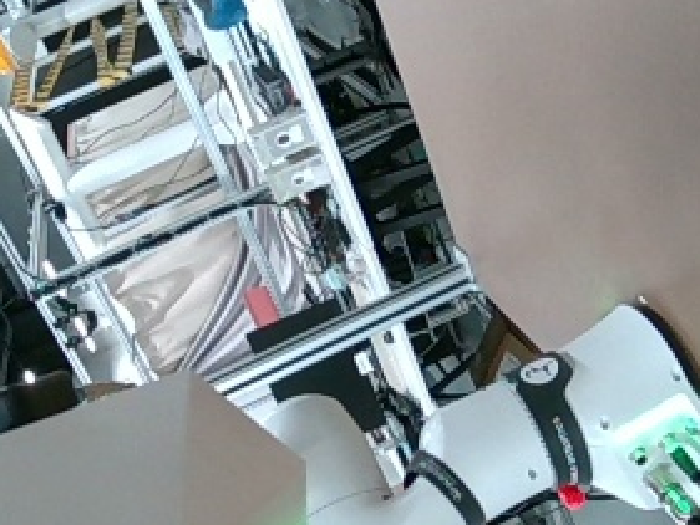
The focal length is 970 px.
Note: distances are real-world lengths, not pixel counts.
direct distance pixel [427, 434]–pixel [489, 31]	44 centimetres.
extra depth of pixel [432, 78] over pixel [584, 327]	20 centimetres.
depth at pixel [220, 473]	15 centimetres.
depth to pixel [693, 274]	80 centimetres.
distance from pixel [432, 78] to pixel [584, 327]	43 centimetres.
estimated depth of pixel [521, 264]	131 centimetres.
pixel [489, 31] depth	104 centimetres.
